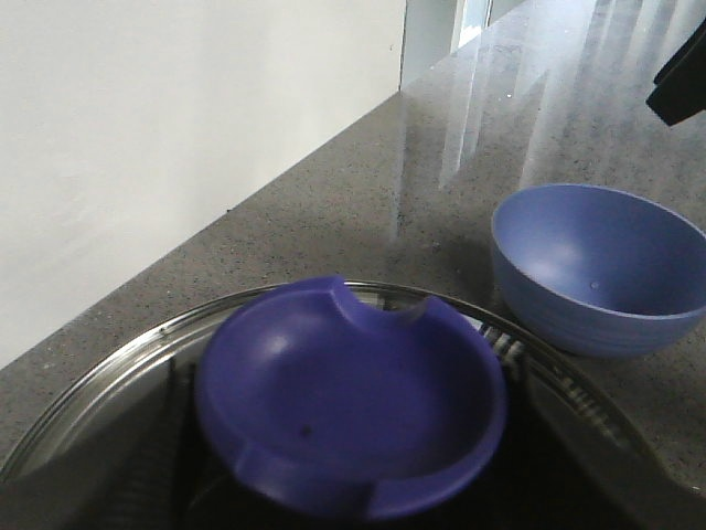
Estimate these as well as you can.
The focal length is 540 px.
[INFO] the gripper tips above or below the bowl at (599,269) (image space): Below.
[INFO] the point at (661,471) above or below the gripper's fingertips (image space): Below.
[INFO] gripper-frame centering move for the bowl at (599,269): Right: 19 centimeters, then down: 10 centimeters.
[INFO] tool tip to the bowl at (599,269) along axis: 29 centimeters.
